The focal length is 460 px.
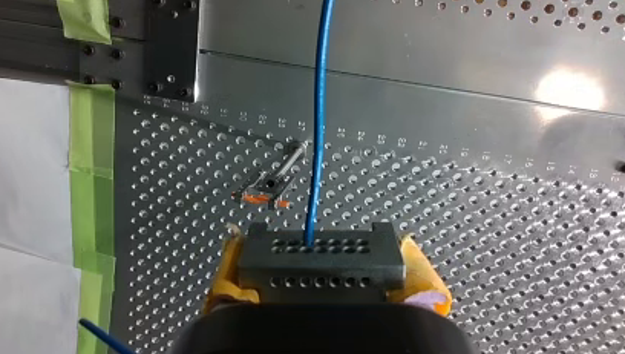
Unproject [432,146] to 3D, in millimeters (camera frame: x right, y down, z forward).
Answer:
(116, -30, 447)

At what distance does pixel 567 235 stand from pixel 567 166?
0.230 ft

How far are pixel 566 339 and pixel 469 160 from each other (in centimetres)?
22.4

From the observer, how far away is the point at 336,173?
1.543 ft

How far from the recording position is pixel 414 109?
440mm

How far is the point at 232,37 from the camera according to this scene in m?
0.45

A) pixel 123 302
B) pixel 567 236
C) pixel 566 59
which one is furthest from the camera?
pixel 123 302

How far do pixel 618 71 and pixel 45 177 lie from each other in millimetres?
581

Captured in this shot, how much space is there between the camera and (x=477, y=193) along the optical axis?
0.45m

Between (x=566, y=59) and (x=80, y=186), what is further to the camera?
(x=80, y=186)

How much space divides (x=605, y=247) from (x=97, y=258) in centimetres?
54.2

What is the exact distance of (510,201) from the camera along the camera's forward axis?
451 mm

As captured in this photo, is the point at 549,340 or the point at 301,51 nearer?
the point at 301,51

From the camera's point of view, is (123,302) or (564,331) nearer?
(564,331)

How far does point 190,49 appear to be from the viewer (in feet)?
1.48

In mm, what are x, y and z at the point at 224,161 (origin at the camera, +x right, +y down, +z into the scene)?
(-91, -16, 479)

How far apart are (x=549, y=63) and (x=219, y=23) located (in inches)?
11.90

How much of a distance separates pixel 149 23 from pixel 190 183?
161mm

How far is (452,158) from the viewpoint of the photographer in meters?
0.45

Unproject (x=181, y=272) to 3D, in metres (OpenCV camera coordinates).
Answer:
(-0.149, 0.108, 0.522)

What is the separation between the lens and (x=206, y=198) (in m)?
0.49

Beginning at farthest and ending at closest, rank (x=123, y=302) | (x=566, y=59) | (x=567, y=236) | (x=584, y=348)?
(x=123, y=302)
(x=584, y=348)
(x=567, y=236)
(x=566, y=59)

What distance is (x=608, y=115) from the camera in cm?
42.0
